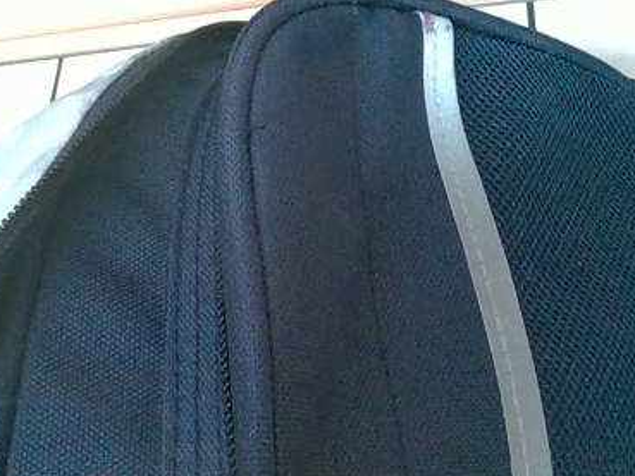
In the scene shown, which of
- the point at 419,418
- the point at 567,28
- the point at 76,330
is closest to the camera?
the point at 76,330

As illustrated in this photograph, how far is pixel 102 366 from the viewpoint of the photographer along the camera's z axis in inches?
5.00

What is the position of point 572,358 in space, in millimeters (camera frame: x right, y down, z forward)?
(63, 30, 172)

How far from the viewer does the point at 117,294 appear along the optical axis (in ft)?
0.444

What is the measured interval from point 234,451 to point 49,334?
0.047 metres

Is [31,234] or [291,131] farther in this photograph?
[291,131]

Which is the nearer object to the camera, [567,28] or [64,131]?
[64,131]

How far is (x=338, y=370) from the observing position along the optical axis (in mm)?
146

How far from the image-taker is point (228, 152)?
0.456 feet

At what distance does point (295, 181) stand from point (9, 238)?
0.200 ft

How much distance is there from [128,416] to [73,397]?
0.038ft

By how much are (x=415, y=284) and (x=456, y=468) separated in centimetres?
4.4

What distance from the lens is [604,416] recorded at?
0.169m

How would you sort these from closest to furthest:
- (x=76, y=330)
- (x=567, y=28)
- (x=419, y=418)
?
(x=76, y=330), (x=419, y=418), (x=567, y=28)

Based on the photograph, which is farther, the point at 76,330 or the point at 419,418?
the point at 419,418

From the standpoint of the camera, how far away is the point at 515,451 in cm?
15.8

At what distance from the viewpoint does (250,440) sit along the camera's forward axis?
0.106 metres

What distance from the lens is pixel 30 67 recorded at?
1.519 ft

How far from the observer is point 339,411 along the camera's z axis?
0.467ft

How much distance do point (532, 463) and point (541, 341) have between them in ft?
0.100

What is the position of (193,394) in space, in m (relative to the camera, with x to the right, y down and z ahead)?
(-0.023, 0.029, 0.121)

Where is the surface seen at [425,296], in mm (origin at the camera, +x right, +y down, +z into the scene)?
(26, 14, 168)

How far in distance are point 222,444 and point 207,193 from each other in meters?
0.054
